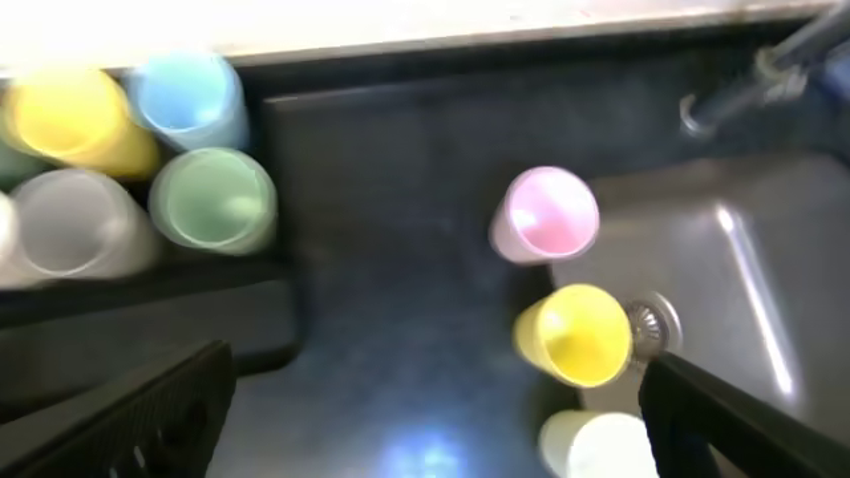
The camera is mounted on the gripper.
1. my fingertips and the pale cup at x=73, y=227: how far apart? Tell me briefly.
My estimate: 343 mm.
2. Quick sanity check: is the dark tray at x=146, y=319 closer than 200 mm to the end effector tips? (Y/N)
N.
3. how far left-right is the green cup at x=213, y=199 relative to the hand
Tell me briefly.
About 174 mm left.
4. up or down in the picture so the gripper points at the blue cup at x=193, y=98
Tell me briefly.
Up in the wrist-cam view.
5. How far is the yellow cup at x=67, y=120 from the end effector fingertips? Tell me briefly.
Distance is 367 mm.
6. How far is it, along the gripper's heading, from the fingertips to the green cup at x=213, y=199? Tell me briefly.
I'd say 233 mm.
